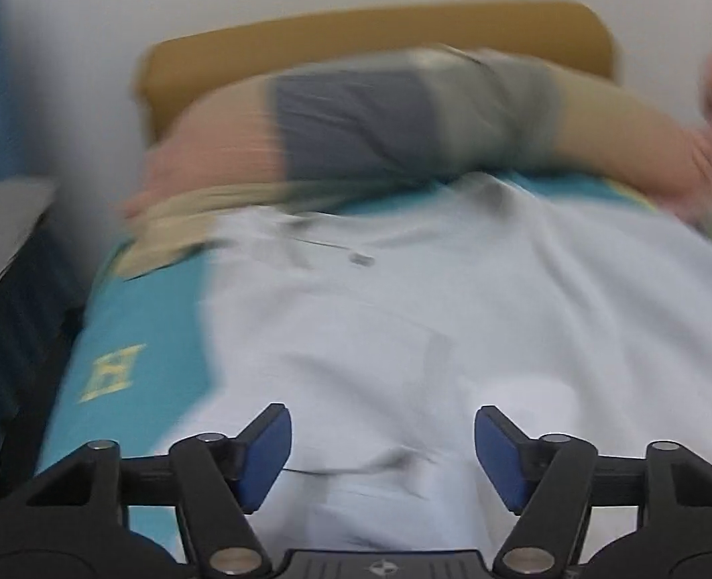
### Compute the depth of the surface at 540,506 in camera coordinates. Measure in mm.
73 millimeters

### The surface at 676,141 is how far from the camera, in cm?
47.2 centimeters

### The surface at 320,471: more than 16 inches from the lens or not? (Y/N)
N

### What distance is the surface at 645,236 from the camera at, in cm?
30.9 centimeters

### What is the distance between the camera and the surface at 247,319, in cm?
30.4 centimeters

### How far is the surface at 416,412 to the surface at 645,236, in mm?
213 millimeters

